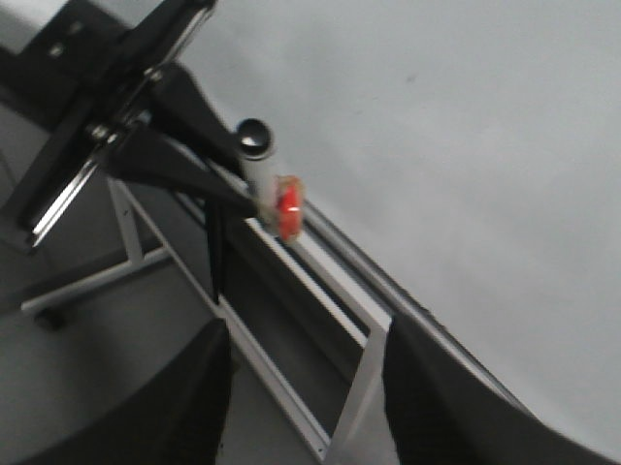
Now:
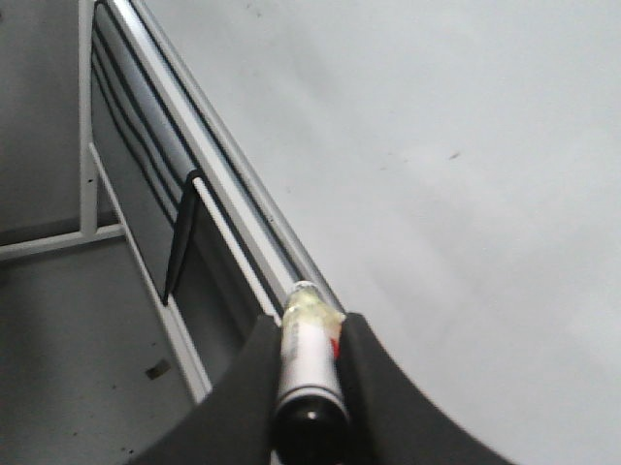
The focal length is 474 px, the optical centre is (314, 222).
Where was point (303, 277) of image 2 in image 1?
[324, 238]
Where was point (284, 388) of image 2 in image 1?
moved
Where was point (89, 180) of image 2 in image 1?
[125, 212]
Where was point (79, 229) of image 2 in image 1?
[127, 258]
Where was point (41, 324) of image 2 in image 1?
[112, 352]
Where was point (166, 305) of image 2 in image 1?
[219, 305]
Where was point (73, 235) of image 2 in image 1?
[123, 265]
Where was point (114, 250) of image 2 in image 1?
[163, 273]
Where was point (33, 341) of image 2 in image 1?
[109, 369]
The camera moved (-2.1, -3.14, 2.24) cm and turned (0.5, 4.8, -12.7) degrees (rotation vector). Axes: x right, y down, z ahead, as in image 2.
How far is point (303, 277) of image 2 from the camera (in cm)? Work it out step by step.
Same point in image 1: (324, 238)
Lens distortion: small
Corrected for the turn = (324, 238) rotated by (-0.5, -4.8, 12.7) degrees = (280, 240)
Shift in y = 240 − 277 = -37 px
Pixels from centre = 240 − 222 = 18 px
Depth = (focal length × move down − pixels from centre × move ahead) / shift = (474 × (-3.14) − 18 × 2.24) / (-37) = (-1488.36 − 40.32) / (-37) = -1528.68 / (-37) = 41.3 cm
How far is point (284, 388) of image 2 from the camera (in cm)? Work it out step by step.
Same point in image 1: it moved, so can't triangulate
Estimated depth ≈ 8.9 cm
